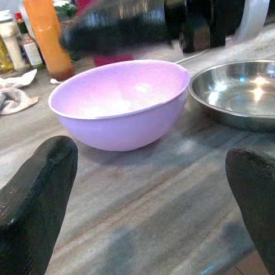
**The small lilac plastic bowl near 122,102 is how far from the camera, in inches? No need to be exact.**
12 inches

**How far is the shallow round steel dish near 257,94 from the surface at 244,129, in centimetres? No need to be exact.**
8 centimetres

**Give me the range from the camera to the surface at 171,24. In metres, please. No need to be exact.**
0.11 metres

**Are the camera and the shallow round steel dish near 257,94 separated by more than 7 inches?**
Yes

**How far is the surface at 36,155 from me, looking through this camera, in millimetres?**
77 millimetres

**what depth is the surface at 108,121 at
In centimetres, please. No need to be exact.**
18 centimetres

